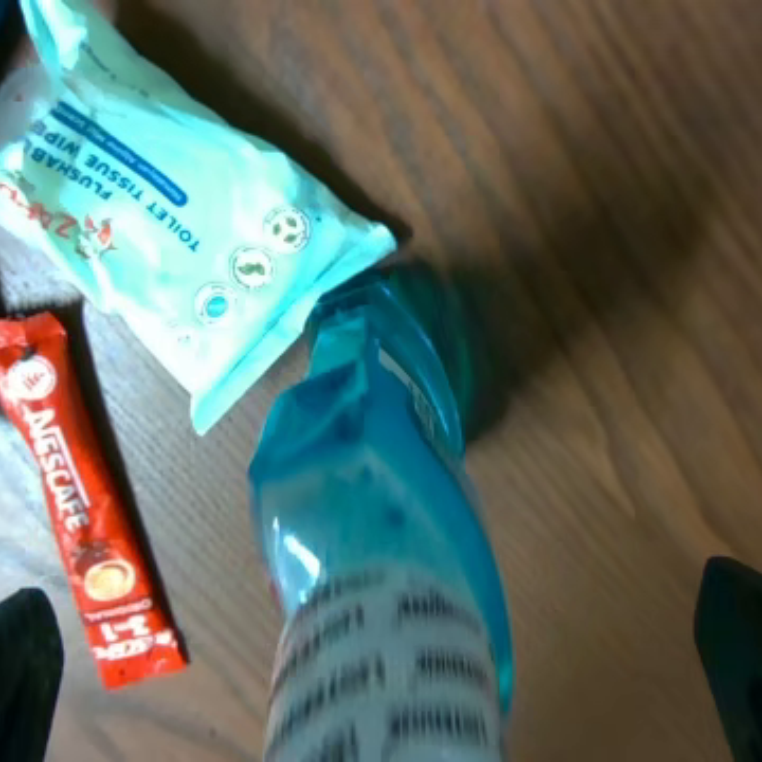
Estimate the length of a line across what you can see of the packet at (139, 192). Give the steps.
True size: about 11.9 cm
Edges: (16, 83), (297, 334)
Apparent size = sqrt((297 - 16)^2 + (334 - 83)^2) = 377 px
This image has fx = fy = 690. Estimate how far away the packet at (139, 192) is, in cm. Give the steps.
Distance from the camera = focal length * true size / apparent size = 690 * 11.9 / 377 = 21.8 cm
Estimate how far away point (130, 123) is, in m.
0.185
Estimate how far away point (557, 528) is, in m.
0.256
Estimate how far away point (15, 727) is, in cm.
8.2
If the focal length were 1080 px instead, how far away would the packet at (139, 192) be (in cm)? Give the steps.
Distance from the camera = focal length * true size / apparent size = 1080 * 11.9 / 377 = 34.1 cm
